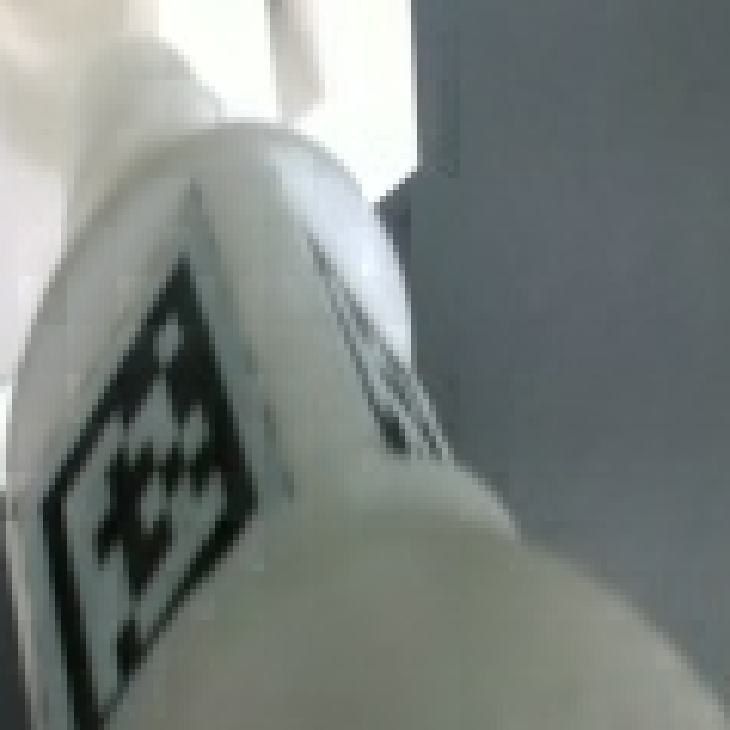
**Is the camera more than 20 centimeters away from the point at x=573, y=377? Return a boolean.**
True

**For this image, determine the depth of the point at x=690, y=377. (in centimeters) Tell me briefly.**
I'd say 35 centimeters.

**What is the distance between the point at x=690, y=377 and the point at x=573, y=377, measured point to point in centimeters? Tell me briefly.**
6 centimeters or so.

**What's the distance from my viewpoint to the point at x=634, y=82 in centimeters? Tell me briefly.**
Roughly 28 centimeters from the viewpoint.

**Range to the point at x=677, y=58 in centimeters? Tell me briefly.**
Approximately 29 centimeters.

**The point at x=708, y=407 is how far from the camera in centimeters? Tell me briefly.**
Roughly 36 centimeters.

